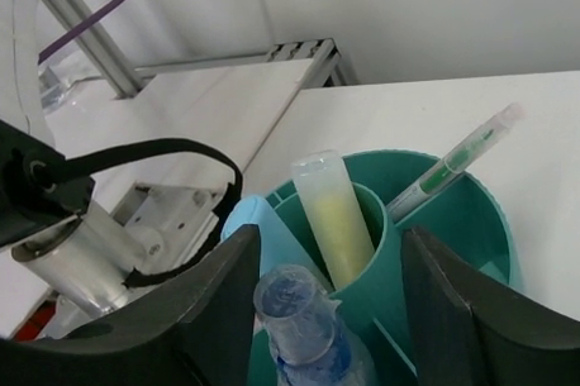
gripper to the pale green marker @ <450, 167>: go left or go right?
Right

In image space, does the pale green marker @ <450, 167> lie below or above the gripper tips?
Above

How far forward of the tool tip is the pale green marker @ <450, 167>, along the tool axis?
1.9 inches

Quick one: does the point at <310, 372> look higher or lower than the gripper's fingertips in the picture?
Lower

